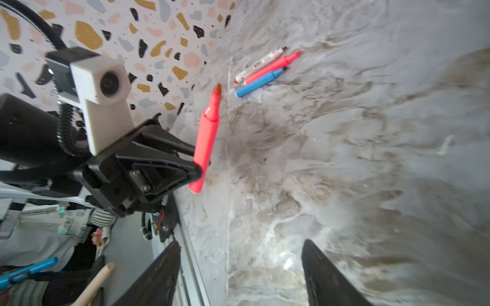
**Question:** what's the forward distance to the blue pen at pixel column 268, row 78 from the fingertips along the approach axis
No need to be exact.
**Answer:** 275 mm

**Question:** Is the gripper going to be short of the white pen at pixel column 274, row 54 even after moving 200 mm in the direction it points? (Y/N)
**Answer:** Y

**Question:** what in-plane offset gets the end effector aligned with the white pen at pixel column 274, row 54 in the wrist cam view
No need to be exact.
**Answer:** 67 mm right, then 94 mm up

**Question:** Estimate the sideways and vertical offset of the blue pen at pixel column 268, row 78 from the gripper's line of sight. No need to be exact.
**Answer:** 53 mm right, then 58 mm up

